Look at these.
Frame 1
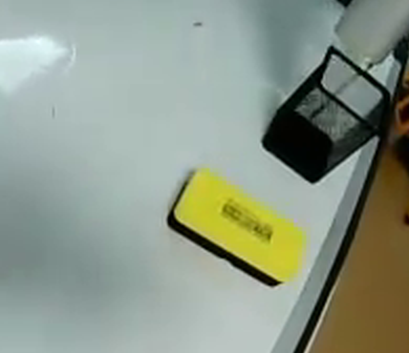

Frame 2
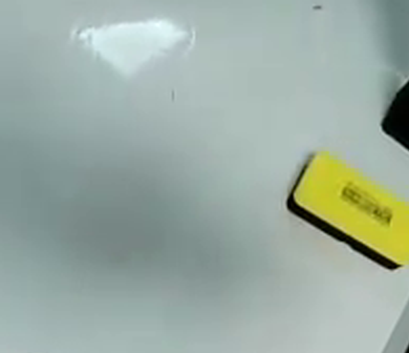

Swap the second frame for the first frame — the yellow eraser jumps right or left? left
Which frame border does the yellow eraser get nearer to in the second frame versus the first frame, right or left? right
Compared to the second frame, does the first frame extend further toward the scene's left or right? right
